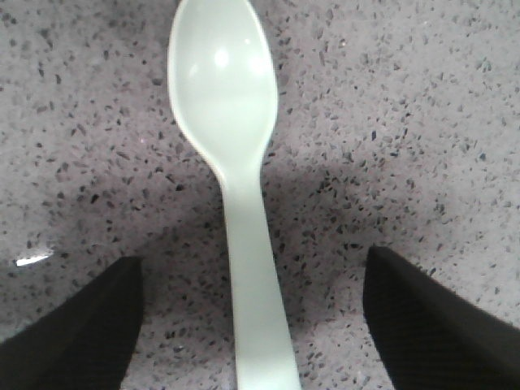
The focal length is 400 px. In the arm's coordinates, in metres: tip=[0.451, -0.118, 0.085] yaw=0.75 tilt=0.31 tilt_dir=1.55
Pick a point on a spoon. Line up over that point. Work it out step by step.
Spoon: at (221, 72)
Spot straight below the gripper: (248, 277)
Error right in the picture ~ -0.009 m
Error up in the picture ~ 0.061 m
Picture right, in the arm's axes = (cos(yaw), sin(yaw)) = (cos(0.75), sin(0.75)) = (0.732, 0.682)
Picture up, in the arm's axes = (-sin(yaw), cos(yaw)) = (-0.682, 0.732)
Move = error right * picture right + error up * picture up = -0.009 * (0.732, 0.682) + 0.061 * (-0.682, 0.732) = (-0.048, 0.039) m
Goal = tip + move = (0.451, -0.118) + (-0.048, 0.039) = (0.403, -0.079) m
Length of the move = sqrt((-0.048)**2 + 0.039**2) = 0.062 m
Lined up before the move (within 0.02 m)? 0.062 >= 0.02, so no
